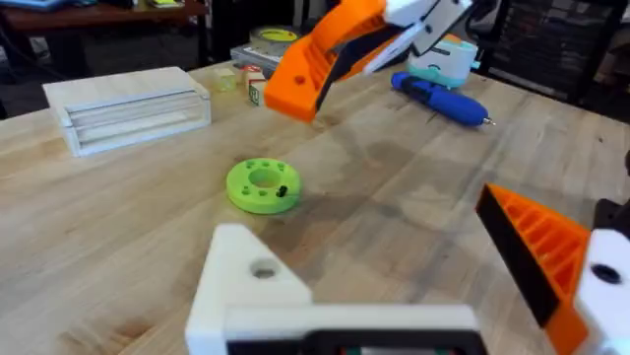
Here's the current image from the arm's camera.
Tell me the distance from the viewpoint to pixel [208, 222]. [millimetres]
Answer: 387
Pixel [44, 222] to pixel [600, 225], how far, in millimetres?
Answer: 640
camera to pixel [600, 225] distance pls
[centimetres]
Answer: 45.2
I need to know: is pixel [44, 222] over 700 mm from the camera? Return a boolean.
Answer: false
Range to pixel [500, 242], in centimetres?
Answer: 14.5
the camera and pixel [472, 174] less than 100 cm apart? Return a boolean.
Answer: true
